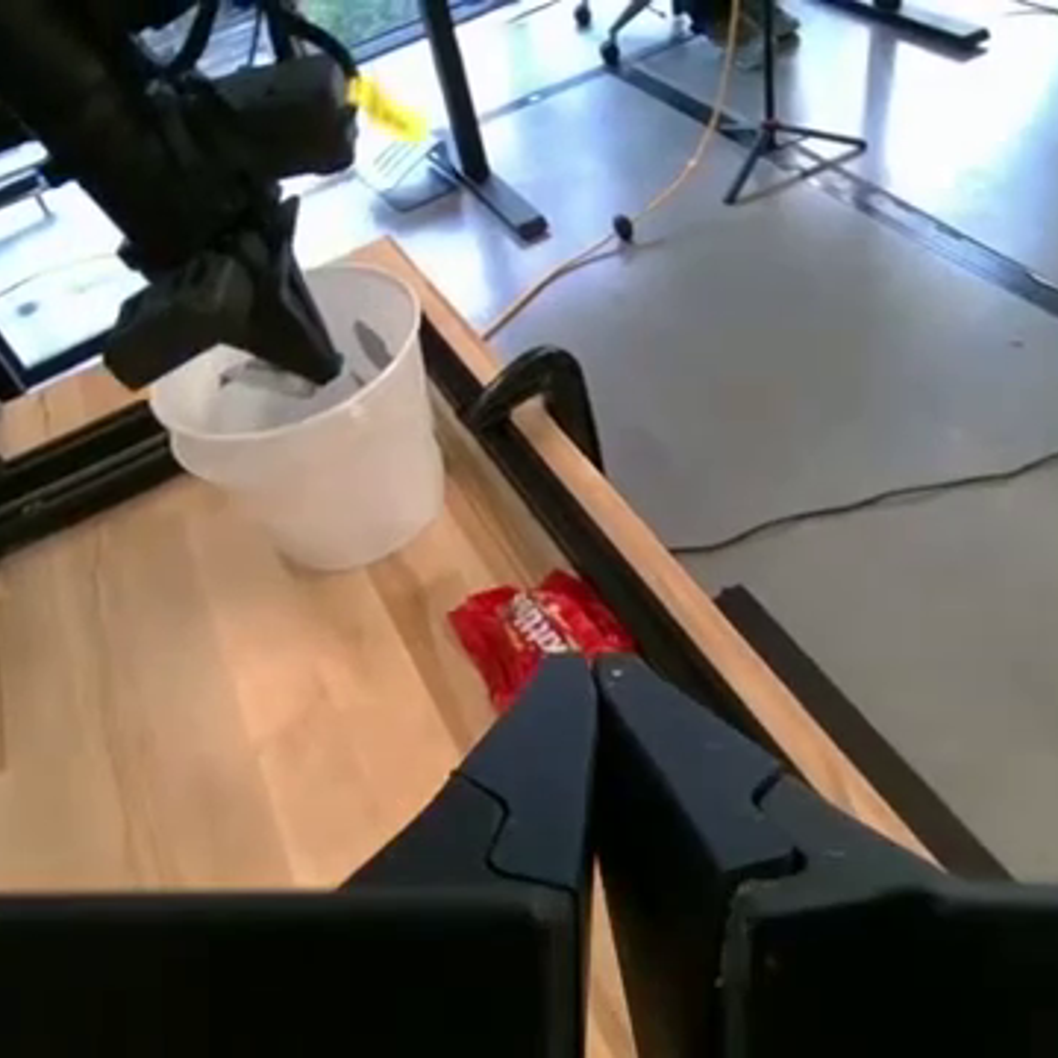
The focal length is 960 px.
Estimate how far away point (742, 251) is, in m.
2.212
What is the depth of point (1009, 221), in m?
2.067
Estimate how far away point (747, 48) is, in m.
2.822
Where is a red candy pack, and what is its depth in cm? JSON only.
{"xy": [512, 621], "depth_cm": 46.4}
